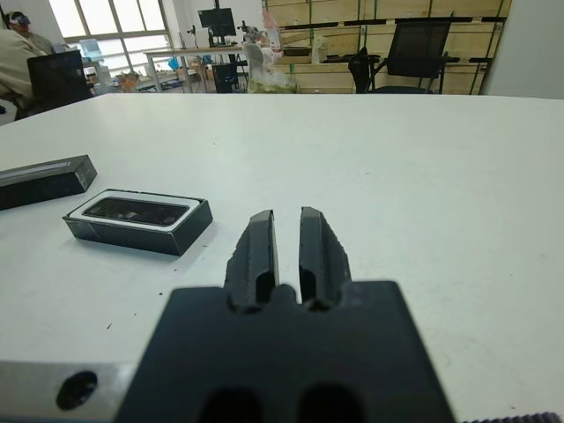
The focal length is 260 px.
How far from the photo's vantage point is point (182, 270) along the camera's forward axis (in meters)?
0.181

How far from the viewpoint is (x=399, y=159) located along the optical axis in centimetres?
31.4

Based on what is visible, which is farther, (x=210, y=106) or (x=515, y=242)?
(x=210, y=106)

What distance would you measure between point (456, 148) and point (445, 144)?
0.017 metres

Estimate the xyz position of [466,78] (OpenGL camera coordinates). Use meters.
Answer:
(1.416, 1.190, -2.088)

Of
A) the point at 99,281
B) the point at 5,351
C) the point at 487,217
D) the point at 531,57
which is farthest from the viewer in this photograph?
the point at 531,57

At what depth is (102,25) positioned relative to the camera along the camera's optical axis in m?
3.444

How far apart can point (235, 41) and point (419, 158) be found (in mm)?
3963

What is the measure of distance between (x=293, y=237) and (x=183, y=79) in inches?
175.73

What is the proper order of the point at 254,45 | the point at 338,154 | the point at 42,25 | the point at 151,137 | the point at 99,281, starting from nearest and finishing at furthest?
1. the point at 99,281
2. the point at 338,154
3. the point at 151,137
4. the point at 254,45
5. the point at 42,25

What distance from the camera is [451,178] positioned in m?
0.269

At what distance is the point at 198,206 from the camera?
0.209 m

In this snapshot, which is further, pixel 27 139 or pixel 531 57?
pixel 531 57

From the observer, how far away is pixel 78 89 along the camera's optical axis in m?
1.904

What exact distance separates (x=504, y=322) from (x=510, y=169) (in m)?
0.216

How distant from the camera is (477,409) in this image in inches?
4.14

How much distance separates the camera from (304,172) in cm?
29.8

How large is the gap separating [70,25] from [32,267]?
4.596 m

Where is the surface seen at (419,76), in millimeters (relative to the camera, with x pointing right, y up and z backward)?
(942, 1106, -1919)

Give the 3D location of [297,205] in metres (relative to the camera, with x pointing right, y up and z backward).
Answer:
(0.006, 0.019, -0.242)

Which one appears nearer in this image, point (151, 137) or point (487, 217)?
point (487, 217)

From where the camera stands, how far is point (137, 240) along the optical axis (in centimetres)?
19.6

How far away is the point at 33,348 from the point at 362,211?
0.775ft
